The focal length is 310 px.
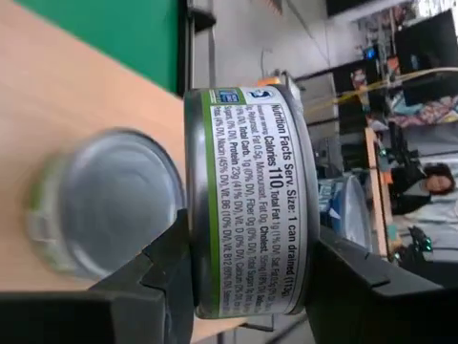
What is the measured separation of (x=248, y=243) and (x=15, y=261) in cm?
11.8

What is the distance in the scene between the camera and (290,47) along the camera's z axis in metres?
3.727

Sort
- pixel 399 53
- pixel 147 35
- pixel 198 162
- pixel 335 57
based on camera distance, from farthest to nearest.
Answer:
pixel 335 57
pixel 399 53
pixel 147 35
pixel 198 162

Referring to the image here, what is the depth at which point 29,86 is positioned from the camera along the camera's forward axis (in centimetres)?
15.0

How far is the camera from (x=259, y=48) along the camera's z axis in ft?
9.497

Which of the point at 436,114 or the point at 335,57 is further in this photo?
the point at 335,57

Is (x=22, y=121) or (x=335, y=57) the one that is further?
(x=335, y=57)

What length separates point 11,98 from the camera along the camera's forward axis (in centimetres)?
14.3

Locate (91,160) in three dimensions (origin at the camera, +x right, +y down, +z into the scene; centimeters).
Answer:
(-6.4, -0.6, 14.1)

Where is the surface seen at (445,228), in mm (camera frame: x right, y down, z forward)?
(2306, 598, 3377)

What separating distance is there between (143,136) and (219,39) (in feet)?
7.620

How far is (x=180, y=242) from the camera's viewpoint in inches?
3.26

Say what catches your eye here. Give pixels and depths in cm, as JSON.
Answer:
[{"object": "single silver-topped tin", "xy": [102, 205], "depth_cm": 14.2}, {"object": "green-labelled flat round tin", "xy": [252, 201], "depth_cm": 8.3}]

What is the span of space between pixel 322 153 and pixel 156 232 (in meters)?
2.938

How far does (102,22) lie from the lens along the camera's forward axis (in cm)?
37.8

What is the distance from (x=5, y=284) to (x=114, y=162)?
0.235ft

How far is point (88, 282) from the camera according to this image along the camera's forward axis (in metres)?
0.166

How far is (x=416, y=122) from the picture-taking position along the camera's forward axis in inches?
131.73
